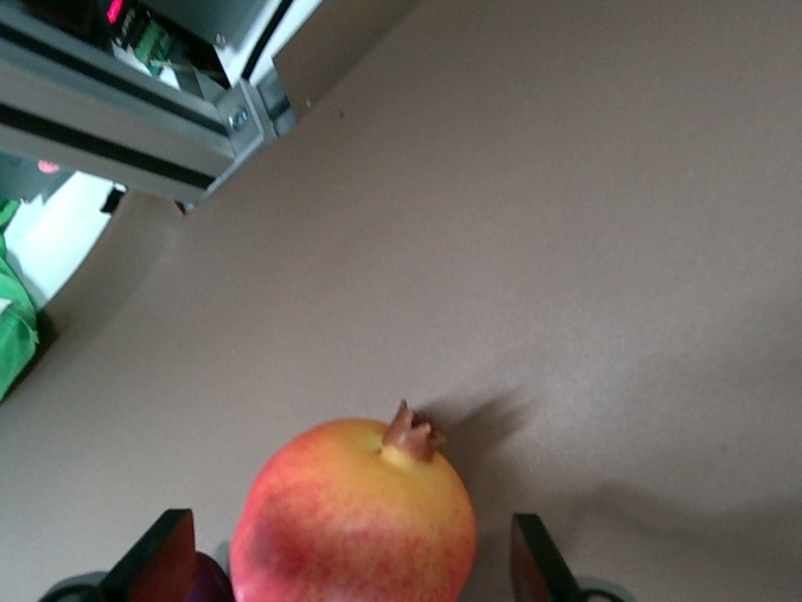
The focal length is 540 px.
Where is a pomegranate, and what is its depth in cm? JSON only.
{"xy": [354, 541], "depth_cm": 14.1}
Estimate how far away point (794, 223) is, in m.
0.153
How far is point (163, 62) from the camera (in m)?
0.330
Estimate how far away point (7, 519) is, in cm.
40.3
